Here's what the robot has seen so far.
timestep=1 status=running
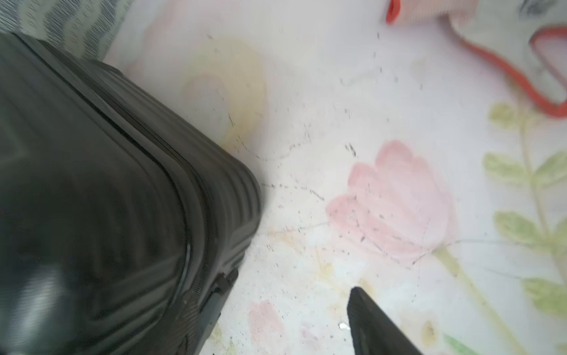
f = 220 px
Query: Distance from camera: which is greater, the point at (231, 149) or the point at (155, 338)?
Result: point at (231, 149)
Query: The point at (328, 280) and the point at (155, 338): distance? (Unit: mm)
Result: 212
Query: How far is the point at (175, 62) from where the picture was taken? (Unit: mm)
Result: 338
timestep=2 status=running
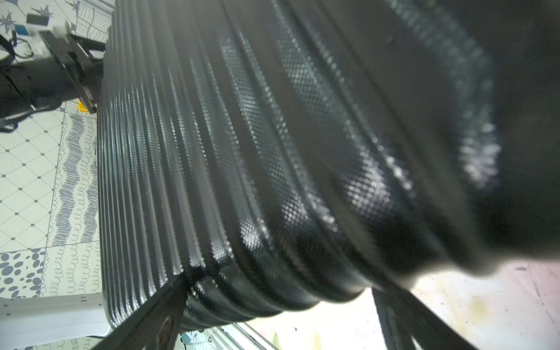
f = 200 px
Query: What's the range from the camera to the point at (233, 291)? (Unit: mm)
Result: 87
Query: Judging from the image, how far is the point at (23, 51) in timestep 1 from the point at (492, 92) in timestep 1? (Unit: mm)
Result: 380
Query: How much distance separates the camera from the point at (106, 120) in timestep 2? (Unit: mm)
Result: 203
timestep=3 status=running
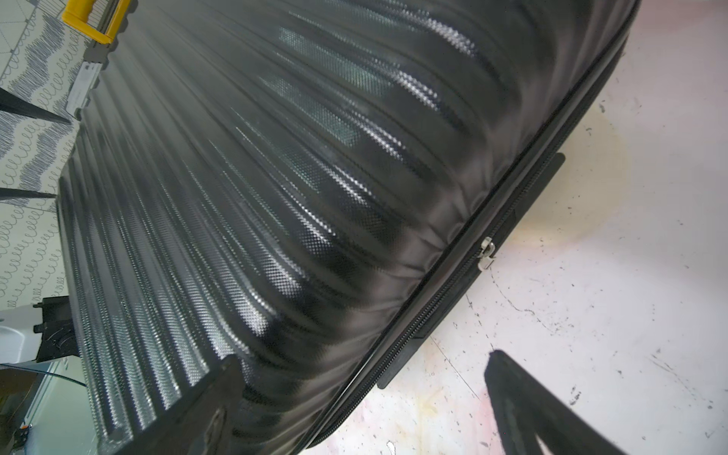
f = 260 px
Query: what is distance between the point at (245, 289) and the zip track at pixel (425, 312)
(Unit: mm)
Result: 105
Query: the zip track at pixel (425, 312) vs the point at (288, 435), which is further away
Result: zip track at pixel (425, 312)
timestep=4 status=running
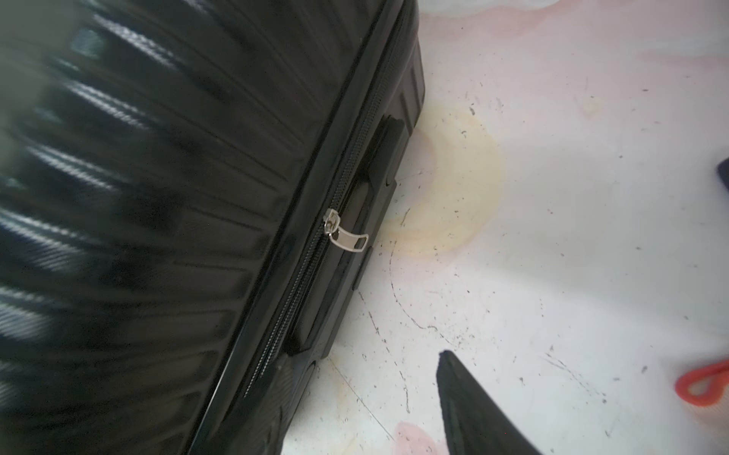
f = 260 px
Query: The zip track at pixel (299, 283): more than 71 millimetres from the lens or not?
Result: yep
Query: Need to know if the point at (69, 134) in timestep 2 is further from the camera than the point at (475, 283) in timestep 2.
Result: yep
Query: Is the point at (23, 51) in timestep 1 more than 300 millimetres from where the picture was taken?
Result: nope
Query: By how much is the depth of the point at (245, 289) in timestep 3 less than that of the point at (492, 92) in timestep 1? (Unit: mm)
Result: 82
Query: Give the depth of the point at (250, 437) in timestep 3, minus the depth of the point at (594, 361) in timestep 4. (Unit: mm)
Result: -63
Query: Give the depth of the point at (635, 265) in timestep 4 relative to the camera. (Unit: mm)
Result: 179
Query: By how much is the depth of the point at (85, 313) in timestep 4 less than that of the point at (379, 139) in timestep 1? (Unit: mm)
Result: 144
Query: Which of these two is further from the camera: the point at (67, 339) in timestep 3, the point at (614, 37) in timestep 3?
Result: point at (67, 339) in timestep 3
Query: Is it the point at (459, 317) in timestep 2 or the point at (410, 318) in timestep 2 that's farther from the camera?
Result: point at (459, 317) in timestep 2
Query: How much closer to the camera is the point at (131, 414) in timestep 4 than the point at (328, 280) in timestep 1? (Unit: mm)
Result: 149
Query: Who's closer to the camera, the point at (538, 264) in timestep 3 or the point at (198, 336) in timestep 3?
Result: point at (198, 336) in timestep 3
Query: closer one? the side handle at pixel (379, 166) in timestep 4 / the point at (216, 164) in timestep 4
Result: point at (216, 164) in timestep 4
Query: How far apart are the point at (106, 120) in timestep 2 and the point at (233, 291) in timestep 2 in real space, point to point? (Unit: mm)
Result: 219
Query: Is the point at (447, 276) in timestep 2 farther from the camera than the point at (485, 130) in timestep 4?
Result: nope
